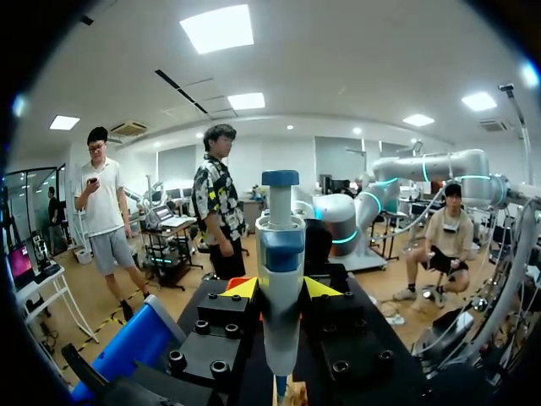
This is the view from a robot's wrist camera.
In this image, pixel [379, 142] is behind pixel [180, 282] by roughly 3.25 m.
The camera sees pixel [365, 209] at a depth of 0.54 m.
Relative to the camera, pixel [291, 93] sits at a depth of 2.52 m.
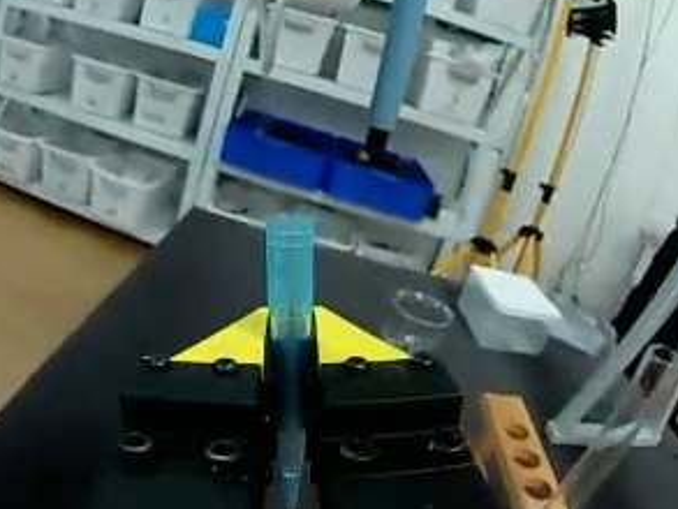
In this image, pixel [542, 5] is behind pixel [563, 325] by roughly 0.97 m.
The camera sees pixel [674, 188] at a depth of 2.49 m.
Relative to the camera, pixel [144, 82] sits at a depth of 1.84 m.
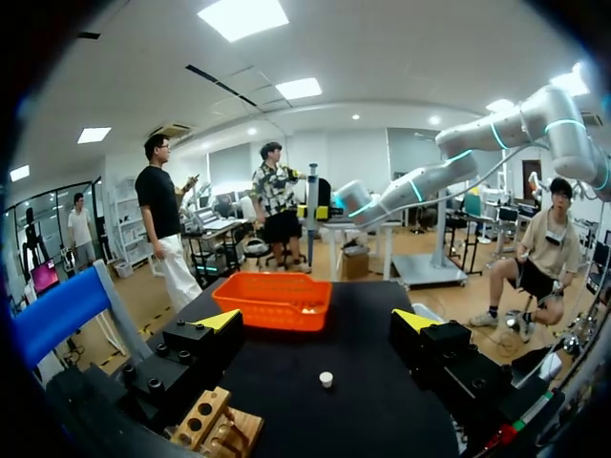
In this image, pixel [464, 236] is behind pixel [374, 263] by roughly 0.61 m.
The camera sees pixel [467, 274] at a depth of 1.91 m.
Relative to the camera, pixel [368, 135] sits at a depth of 4.60 m.
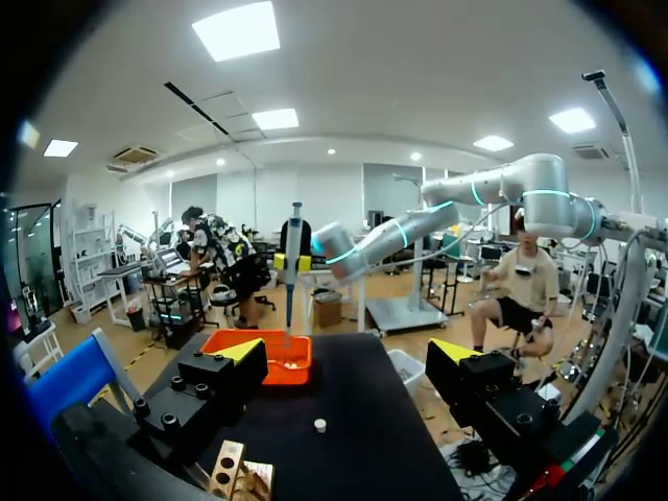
In this image, pixel [222, 183] is behind pixel [269, 104] by roughly 2.62 m.
The camera sees pixel [291, 154] at a depth of 4.17 m.
Relative to the camera, pixel [368, 163] sits at a depth of 5.15 m.
